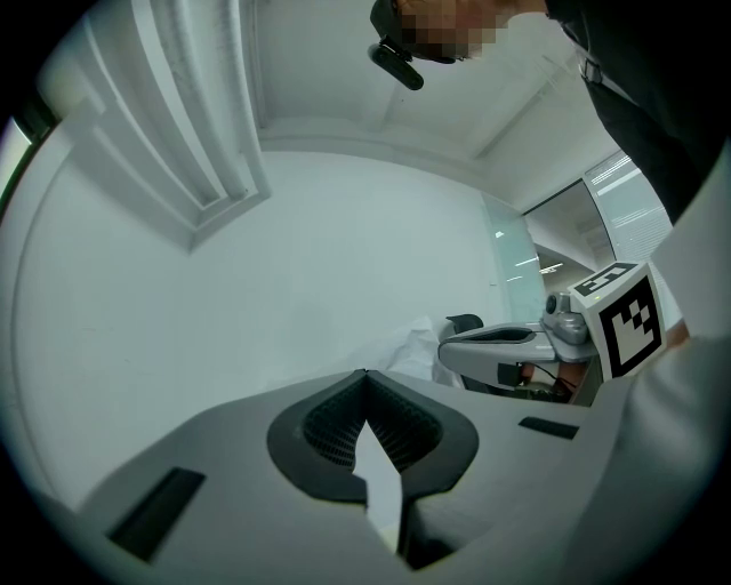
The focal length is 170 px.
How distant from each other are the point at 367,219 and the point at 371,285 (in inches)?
18.89

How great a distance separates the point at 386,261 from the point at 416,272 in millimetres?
227

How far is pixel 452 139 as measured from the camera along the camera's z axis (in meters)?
1.717

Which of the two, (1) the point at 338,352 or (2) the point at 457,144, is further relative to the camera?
(2) the point at 457,144

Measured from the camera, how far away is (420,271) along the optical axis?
3.882 ft

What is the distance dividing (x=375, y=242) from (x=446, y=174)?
1.276 m

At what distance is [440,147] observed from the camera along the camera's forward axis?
1666mm

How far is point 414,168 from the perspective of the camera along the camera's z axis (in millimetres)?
1427

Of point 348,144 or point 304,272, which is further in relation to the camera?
point 348,144

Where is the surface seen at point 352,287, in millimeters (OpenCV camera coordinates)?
(-85, -19, 1056)

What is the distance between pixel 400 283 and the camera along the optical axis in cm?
113.0

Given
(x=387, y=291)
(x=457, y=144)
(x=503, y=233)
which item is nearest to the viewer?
(x=387, y=291)

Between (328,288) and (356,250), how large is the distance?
1.027ft

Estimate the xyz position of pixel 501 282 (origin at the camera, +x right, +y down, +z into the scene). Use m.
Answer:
(1.258, -0.071, 1.361)

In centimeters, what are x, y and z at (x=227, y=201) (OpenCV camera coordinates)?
(-101.8, -65.5, 98.8)

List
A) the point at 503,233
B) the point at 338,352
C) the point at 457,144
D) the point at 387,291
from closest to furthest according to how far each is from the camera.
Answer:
the point at 338,352 < the point at 387,291 < the point at 503,233 < the point at 457,144

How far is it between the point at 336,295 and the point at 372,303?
0.229m

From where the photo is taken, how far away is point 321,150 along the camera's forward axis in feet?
4.147

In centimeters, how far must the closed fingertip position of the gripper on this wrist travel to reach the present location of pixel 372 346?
93.6

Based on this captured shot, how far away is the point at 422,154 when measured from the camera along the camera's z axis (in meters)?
1.539

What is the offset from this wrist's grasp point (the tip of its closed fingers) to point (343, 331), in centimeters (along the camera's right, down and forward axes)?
(-14.2, 19.0, 87.9)

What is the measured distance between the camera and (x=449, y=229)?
133.6 cm

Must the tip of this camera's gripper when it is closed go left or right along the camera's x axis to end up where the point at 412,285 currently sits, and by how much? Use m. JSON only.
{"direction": "right", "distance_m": 0.309}

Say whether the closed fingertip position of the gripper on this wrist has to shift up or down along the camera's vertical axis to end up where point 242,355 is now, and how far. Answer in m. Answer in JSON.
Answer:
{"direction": "down", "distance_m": 0.324}

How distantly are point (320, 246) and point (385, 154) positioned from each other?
118.4cm

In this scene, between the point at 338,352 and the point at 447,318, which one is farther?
the point at 447,318

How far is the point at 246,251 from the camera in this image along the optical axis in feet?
3.140
